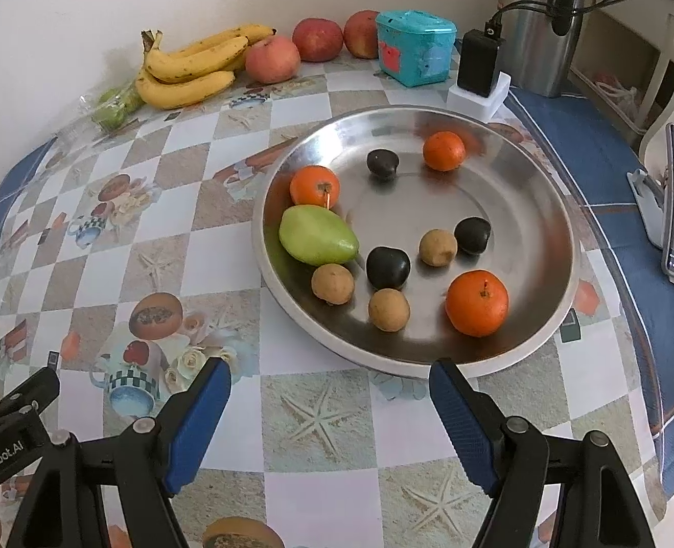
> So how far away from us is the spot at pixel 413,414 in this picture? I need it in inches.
Approx. 6.5 inches.
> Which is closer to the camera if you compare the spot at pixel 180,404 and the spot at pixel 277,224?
The spot at pixel 180,404.
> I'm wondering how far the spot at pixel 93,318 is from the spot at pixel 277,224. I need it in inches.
Approx. 7.3 inches.
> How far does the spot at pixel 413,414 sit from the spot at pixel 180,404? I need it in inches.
Approx. 5.2 inches.
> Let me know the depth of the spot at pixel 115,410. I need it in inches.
Approx. 6.8 inches.
